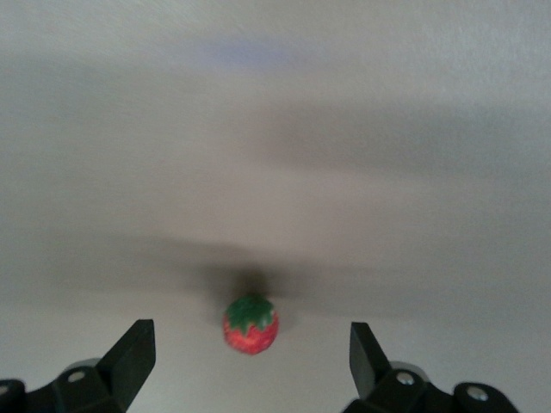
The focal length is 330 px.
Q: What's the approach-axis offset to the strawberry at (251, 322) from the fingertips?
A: 1.4 centimeters
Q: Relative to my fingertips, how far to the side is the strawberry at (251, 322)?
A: Left by 0.3 centimeters
